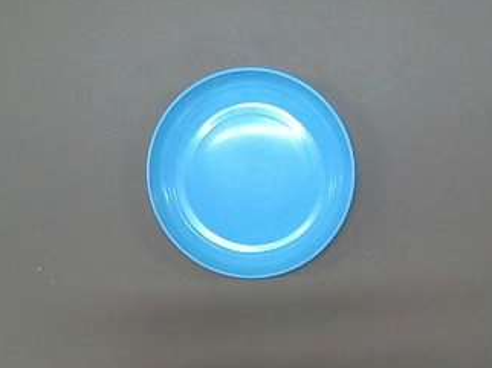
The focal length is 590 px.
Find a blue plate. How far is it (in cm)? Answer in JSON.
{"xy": [252, 168], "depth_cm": 57.4}
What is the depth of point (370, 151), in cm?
57.6
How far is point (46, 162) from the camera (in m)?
0.583
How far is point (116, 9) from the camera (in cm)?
55.7
